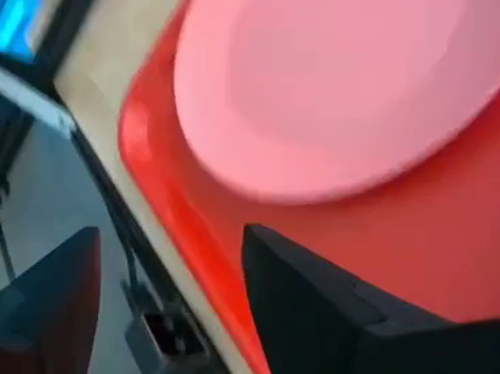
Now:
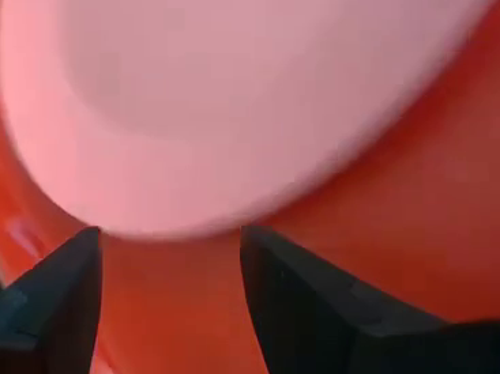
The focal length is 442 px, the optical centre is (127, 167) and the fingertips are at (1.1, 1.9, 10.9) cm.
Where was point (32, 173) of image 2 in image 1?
[194, 149]
